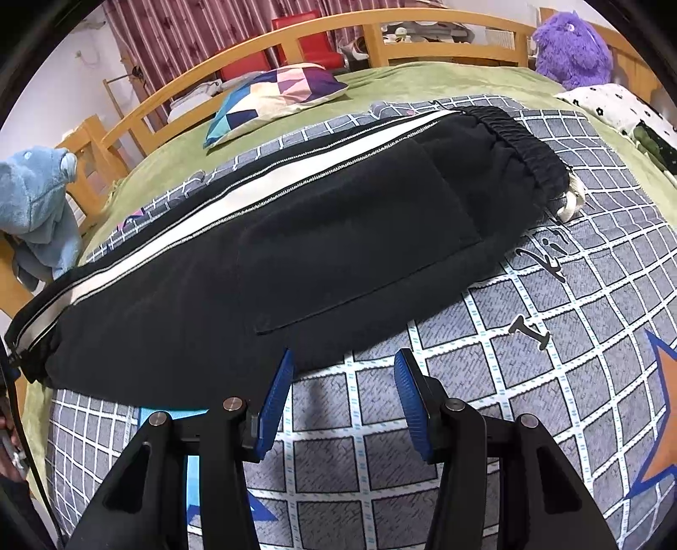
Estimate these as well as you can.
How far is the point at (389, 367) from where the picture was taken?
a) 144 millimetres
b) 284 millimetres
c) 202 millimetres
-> a
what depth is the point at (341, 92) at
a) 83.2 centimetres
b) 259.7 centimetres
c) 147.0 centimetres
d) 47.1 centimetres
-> d
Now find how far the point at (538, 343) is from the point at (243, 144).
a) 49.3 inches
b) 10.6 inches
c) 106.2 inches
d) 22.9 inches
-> d
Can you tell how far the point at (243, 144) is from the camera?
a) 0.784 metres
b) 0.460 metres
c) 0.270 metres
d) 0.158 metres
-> b
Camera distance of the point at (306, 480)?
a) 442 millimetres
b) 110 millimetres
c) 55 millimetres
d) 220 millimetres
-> b
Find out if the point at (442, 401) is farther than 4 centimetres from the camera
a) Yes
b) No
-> a
